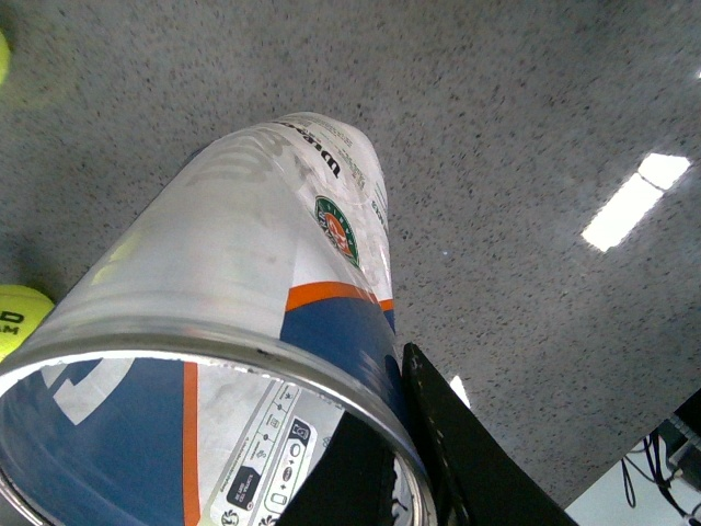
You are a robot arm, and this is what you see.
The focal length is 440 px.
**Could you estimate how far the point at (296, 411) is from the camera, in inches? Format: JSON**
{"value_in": 5.1}

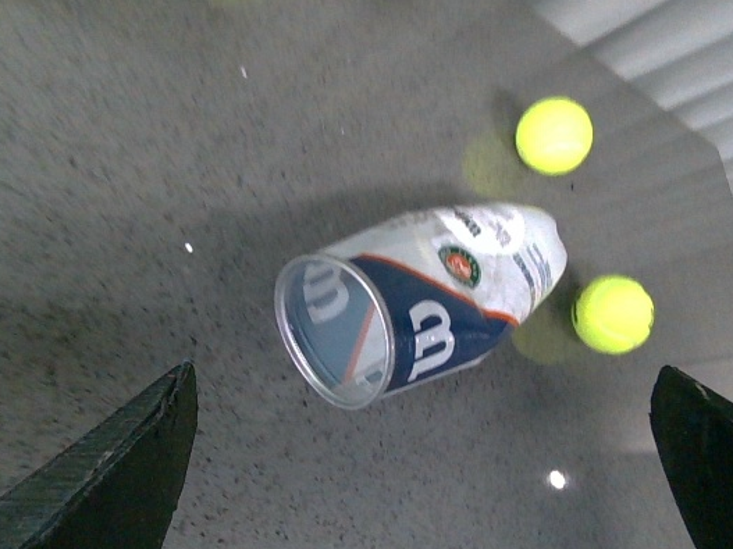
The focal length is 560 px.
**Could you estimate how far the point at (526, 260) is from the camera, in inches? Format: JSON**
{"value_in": 13.2}

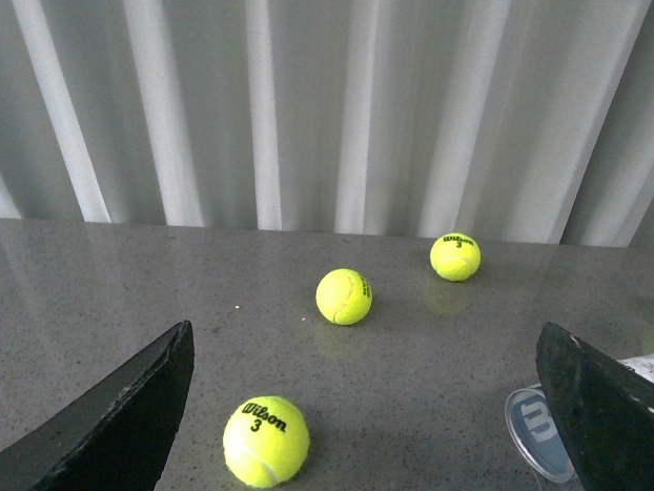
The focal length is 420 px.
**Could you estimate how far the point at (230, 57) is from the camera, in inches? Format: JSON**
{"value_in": 23.5}

